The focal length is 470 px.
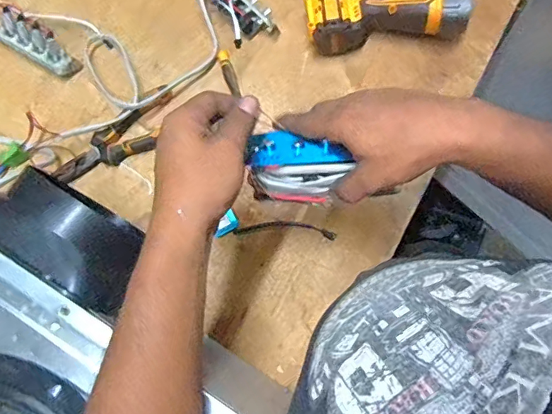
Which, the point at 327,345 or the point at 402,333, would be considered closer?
the point at 402,333

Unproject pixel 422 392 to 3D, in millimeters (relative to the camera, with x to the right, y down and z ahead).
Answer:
(77, 97, 242)

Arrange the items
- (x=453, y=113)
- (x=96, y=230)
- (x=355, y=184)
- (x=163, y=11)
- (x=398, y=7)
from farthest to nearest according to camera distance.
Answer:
(x=163, y=11) > (x=398, y=7) > (x=96, y=230) > (x=355, y=184) > (x=453, y=113)

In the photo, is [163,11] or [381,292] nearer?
[381,292]

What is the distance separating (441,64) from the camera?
622 millimetres

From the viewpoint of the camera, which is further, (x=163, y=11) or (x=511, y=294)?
(x=163, y=11)

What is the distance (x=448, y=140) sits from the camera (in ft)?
1.103

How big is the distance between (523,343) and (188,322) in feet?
0.679

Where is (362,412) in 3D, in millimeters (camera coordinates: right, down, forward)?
(48, 114, 259)

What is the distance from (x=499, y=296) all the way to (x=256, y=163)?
22.7 cm

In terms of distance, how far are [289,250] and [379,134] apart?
0.271 metres

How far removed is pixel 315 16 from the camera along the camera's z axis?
600 mm

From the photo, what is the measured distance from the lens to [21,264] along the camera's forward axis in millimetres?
392

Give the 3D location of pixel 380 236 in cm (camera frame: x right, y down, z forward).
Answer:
(13.1, 3.7, 58.5)

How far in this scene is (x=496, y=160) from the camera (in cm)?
33.6

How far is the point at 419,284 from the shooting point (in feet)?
1.097

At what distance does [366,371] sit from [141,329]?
0.481 ft

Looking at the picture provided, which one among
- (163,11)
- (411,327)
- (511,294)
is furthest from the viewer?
(163,11)

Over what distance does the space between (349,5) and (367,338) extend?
0.444 metres

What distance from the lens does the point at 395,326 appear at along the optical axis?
0.307 metres

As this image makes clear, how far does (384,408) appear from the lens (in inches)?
9.87

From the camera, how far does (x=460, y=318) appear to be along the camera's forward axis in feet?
0.874

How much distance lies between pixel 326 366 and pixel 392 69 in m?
0.436
